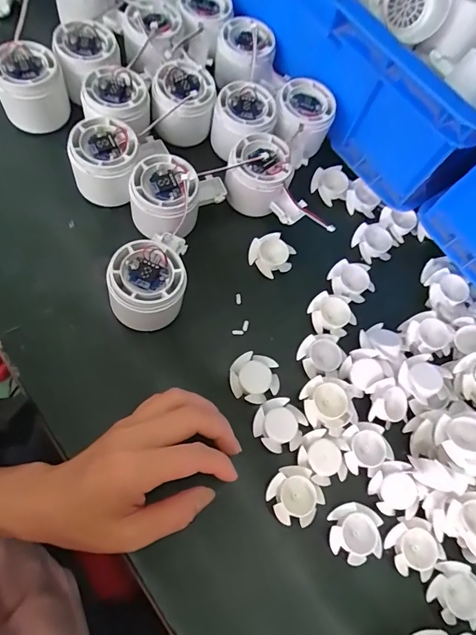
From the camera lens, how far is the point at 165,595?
0.277 meters

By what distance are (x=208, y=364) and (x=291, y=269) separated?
12.2 centimetres

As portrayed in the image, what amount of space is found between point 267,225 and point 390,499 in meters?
0.256

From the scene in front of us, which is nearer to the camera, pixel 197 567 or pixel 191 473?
pixel 191 473

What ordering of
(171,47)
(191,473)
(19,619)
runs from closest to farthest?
(191,473) < (19,619) < (171,47)

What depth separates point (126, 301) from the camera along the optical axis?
0.289 meters

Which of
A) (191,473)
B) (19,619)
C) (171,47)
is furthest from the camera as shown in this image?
(171,47)

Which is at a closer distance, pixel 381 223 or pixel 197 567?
pixel 197 567

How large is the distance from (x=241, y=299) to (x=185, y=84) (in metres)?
0.208

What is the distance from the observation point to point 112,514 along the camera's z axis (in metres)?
0.239

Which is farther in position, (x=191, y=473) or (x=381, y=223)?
(x=381, y=223)

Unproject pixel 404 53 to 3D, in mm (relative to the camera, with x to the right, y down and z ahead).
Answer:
(134, -213, 336)

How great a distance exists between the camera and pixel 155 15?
400 millimetres

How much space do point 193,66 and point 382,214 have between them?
22.9 cm

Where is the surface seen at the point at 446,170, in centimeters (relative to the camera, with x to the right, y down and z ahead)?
(19.7, -13.9, 39.4)

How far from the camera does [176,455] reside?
0.825ft

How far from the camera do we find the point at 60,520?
0.241m

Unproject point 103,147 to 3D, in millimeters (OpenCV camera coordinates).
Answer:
(-111, -139, 332)

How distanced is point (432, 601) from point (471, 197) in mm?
320

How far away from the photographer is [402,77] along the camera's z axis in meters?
0.344

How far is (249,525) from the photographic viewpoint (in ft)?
0.978

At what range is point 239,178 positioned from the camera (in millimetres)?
353

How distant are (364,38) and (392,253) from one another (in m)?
0.185
